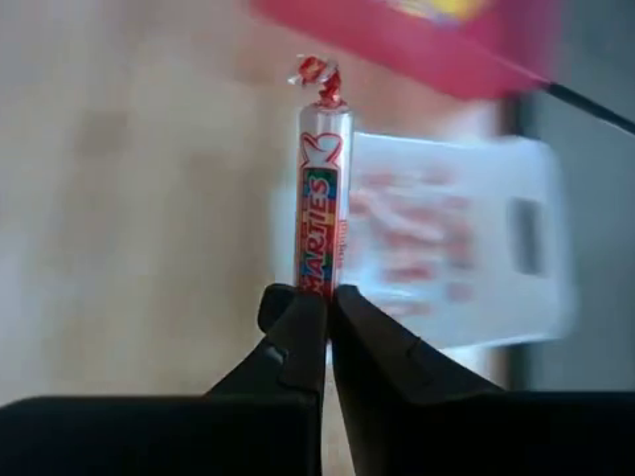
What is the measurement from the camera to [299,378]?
6.2 cm

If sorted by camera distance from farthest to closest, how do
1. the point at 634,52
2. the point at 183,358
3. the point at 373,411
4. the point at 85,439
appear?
the point at 634,52 → the point at 183,358 → the point at 373,411 → the point at 85,439

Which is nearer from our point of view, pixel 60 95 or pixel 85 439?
pixel 85 439

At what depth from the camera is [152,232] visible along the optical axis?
0.262 m

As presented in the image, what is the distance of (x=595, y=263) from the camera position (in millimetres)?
1843

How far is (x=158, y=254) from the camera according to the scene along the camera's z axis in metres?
0.262

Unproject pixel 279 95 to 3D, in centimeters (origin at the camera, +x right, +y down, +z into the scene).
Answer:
(-2.8, -10.4, 31.3)

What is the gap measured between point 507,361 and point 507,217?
0.131 metres

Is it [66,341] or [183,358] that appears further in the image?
[183,358]

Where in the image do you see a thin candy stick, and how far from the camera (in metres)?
(322, 173), 0.107 metres

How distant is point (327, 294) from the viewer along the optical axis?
10.8 centimetres

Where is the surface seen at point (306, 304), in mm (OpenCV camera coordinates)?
(-3, 14, 93)

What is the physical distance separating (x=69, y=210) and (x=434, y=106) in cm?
30.1

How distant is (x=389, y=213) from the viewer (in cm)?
33.0

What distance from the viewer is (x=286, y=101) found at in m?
0.315

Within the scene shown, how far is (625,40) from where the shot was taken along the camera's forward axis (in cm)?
214.7

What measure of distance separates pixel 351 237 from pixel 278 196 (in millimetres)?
61

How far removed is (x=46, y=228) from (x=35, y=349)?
68 millimetres
